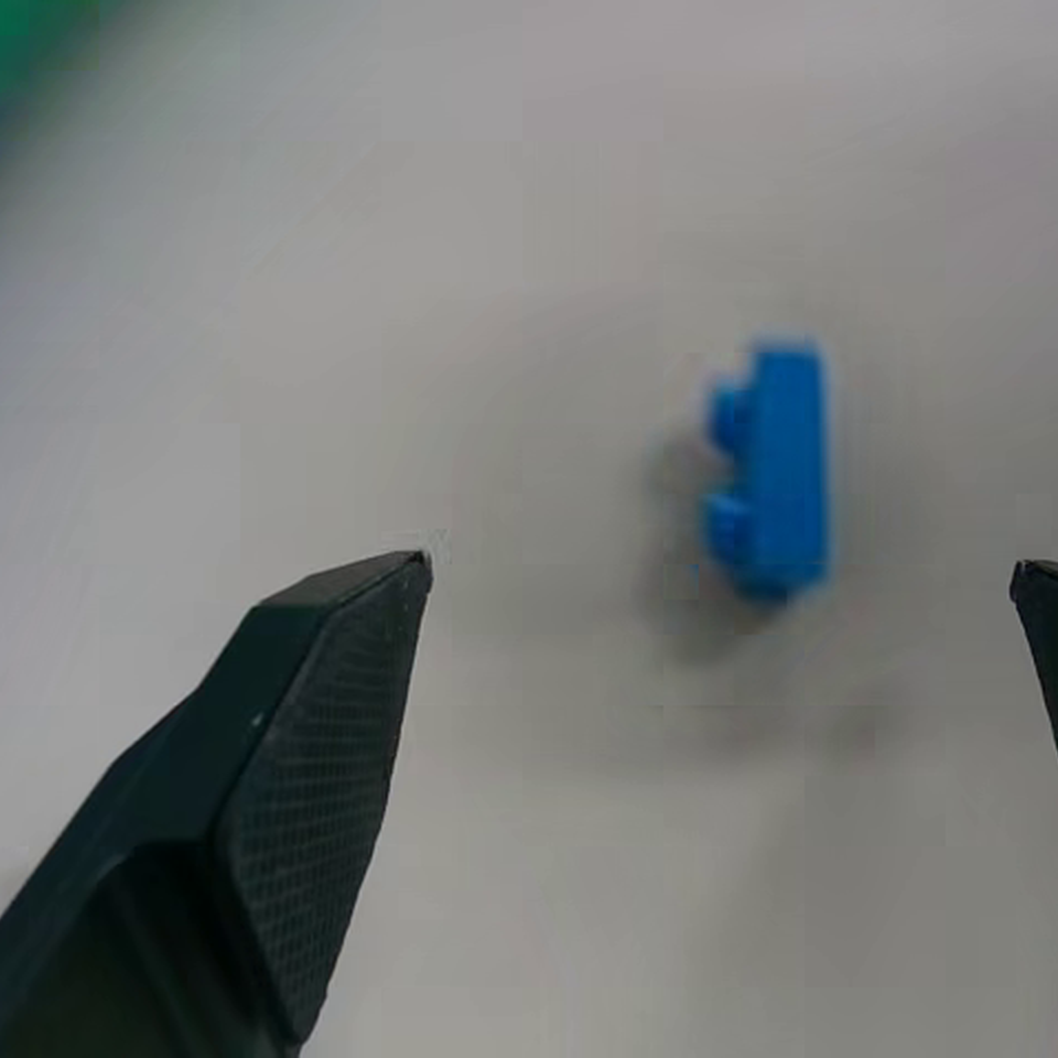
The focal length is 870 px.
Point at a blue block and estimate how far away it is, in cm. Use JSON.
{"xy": [770, 468], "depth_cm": 11.9}
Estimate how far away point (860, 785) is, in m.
0.12
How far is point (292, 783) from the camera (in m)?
0.07
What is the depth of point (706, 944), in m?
0.11
